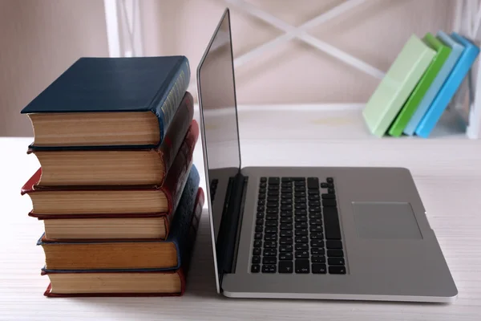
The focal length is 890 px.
Taking depth into account, the dark red book at column 112, row 204 and the brown book at column 116, row 158 are 4.7 cm apart.
A straight line from the navy blue hardcover book at column 110, row 103 to the laptop at column 309, row 216 would be 28.9 cm long.
Looking through the camera, the laptop at column 309, row 216 is about 98.1 cm away.
